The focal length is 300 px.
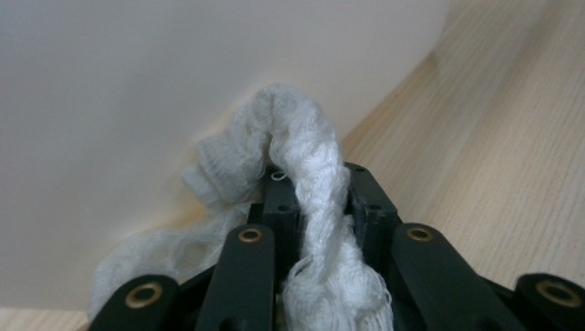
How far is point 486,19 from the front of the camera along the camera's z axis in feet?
0.632

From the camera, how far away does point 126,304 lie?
5.3 centimetres

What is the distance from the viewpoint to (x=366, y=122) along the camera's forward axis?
0.177 meters

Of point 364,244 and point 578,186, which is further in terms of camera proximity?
point 578,186

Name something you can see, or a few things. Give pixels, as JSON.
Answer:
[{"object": "bunched white mesh cloth", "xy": [304, 138]}]

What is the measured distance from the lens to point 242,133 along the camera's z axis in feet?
0.296

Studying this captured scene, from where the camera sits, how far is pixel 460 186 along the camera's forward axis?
14.6 centimetres

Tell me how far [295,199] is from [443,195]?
95 millimetres

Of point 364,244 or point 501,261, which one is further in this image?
point 501,261

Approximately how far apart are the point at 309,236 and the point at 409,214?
0.283ft

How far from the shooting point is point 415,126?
6.62 inches

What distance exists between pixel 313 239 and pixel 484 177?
113 mm

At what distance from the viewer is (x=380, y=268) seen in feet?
0.251

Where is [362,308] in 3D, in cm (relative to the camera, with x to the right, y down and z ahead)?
(1.5, 3.1, 6.5)

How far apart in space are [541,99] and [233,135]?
16.6 cm

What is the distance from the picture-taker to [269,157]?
3.68 inches

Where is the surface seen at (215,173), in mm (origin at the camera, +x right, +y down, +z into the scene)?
(-23, 2, 88)

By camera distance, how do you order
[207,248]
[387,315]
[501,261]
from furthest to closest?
1. [501,261]
2. [207,248]
3. [387,315]
